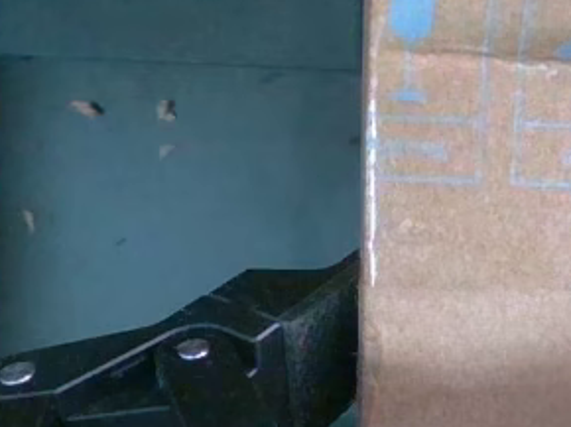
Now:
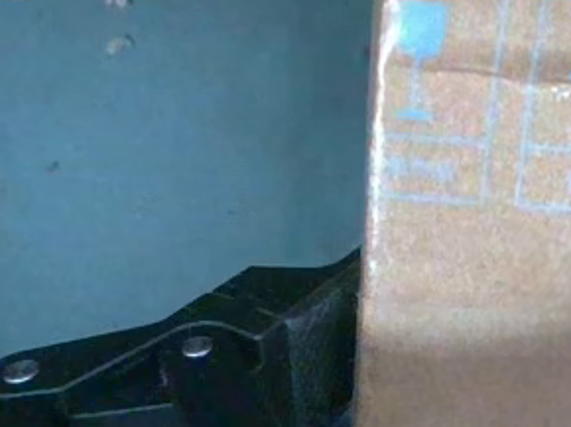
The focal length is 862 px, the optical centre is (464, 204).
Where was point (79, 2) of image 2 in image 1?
[139, 120]
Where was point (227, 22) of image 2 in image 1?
[247, 128]
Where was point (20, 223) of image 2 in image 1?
[95, 286]
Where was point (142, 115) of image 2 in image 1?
[186, 200]
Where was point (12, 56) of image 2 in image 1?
[91, 161]
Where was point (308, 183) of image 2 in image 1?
[311, 246]
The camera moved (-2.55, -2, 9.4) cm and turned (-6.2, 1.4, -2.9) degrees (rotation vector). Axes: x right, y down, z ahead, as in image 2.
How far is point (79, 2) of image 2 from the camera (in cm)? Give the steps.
Same point in image 1: (139, 120)
Lens distortion: small
With the camera's turn undone = (139, 120) rotated by (6.2, -1.4, 2.9) degrees = (116, 6)
Shift in x = 116 - 79 = 37 px
Pixels from centre = 116 - 464 = -348 px
Depth = (focal length · move right - pixels from centre · move ahead) / shift = (862 · (-2.55) - (-348) · 9.4) / 37 = (-2198.1 - (-3271.2)) / 37 = 1073.1 / 37 = 29.0 cm
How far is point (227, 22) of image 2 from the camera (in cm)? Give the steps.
Same point in image 1: (247, 128)
Lens distortion: small
With the camera's turn undone = (247, 128) rotated by (6.2, -1.4, 2.9) degrees = (227, 20)
Shift in y = 20 - 22 = -2 px, too small to triangulate
Depth ≈ 28.9 cm
